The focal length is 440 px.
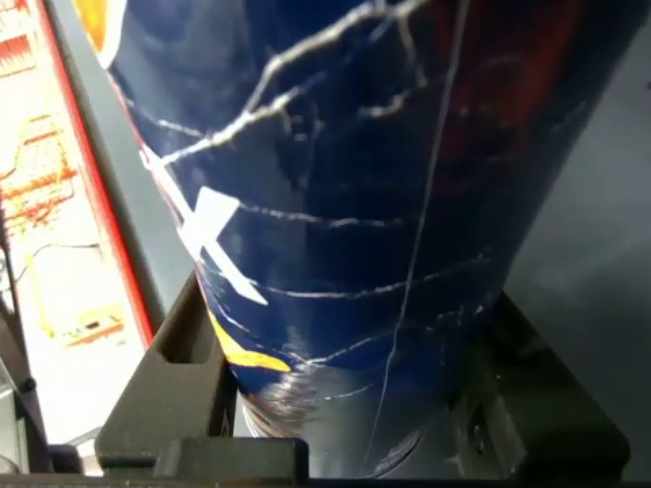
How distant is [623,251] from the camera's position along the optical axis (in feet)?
0.734

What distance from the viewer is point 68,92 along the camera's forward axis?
303mm

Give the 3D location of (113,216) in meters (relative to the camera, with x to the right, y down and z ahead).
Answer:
(-0.119, -0.016, 0.245)

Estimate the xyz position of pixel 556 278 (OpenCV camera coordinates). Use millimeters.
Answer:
(111, 17, 218)

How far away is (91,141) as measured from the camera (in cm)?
27.8

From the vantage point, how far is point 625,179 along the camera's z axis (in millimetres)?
247

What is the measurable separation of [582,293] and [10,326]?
15.17 inches

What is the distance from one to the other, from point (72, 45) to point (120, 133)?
0.400ft

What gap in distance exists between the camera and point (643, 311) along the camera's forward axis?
0.207m

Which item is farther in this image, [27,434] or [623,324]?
[27,434]

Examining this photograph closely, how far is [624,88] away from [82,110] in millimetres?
342

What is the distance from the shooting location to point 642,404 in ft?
0.608

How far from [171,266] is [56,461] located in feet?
0.712

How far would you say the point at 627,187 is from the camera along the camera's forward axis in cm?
24.5

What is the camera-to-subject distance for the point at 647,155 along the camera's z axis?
256mm

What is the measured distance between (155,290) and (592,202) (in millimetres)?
231

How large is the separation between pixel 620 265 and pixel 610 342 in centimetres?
4.2

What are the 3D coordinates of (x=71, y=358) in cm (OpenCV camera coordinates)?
(-62.0, 28.0, 105.5)

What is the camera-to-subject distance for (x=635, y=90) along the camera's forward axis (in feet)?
0.856
